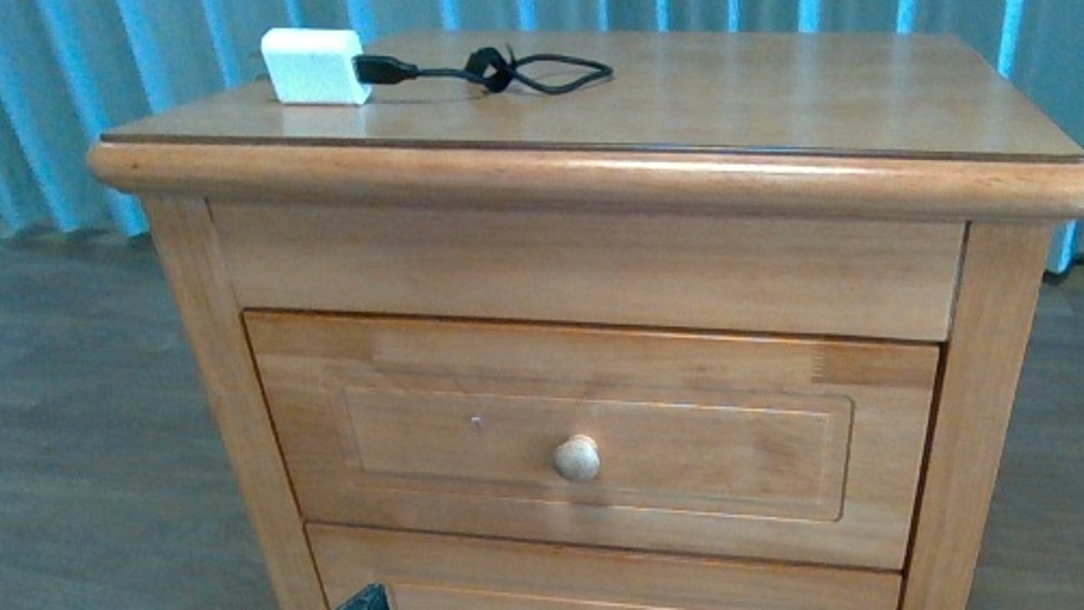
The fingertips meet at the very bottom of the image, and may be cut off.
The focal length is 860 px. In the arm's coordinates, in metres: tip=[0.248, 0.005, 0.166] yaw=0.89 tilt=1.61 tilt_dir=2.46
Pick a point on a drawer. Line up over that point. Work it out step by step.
Drawer: pixel (446, 435)
Going straight down, the gripper lands: below the picture
Error right in the picture ≈ -0.137 m
Error up in the picture ≈ 0.355 m
Picture right, in the arm's axes = (cos(yaw), sin(yaw)) = (cos(0.89), sin(0.89)) = (0.629, 0.777)
Picture up, in the arm's axes = (-sin(yaw), cos(yaw)) = (-0.777, 0.629)
Move = error right × picture right + error up × picture up = -0.137 × (0.629, 0.777) + 0.355 × (-0.777, 0.629) = (-0.362, 0.117) m
Target = tip + move = (0.248, 0.005) + (-0.362, 0.117) = (-0.114, 0.122) m
Length of the move = √((-0.362)² + 0.117²) = 0.380 m
Already lined up (within 0.02 m)? 0.380 ≥ 0.02, so no
